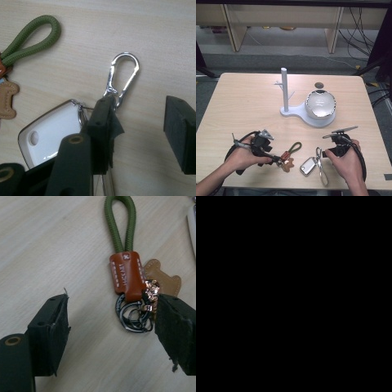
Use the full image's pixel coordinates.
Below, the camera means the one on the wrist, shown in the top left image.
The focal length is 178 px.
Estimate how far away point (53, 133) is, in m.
0.150
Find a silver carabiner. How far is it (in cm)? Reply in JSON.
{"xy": [122, 77], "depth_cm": 14.6}
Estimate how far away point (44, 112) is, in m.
0.167
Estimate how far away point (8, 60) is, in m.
0.170
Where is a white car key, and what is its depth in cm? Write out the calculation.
Pixel: (53, 136)
Edges: (22, 153), (90, 108)
Size in pixels = sqrt((90 - 22)**2 + (153 - 108)**2) = 82 px
Actual size ~ 7.2 cm
Depth = focal length * actual size / size in pixels = 178 * 7.2 / 82 = 15.6 cm
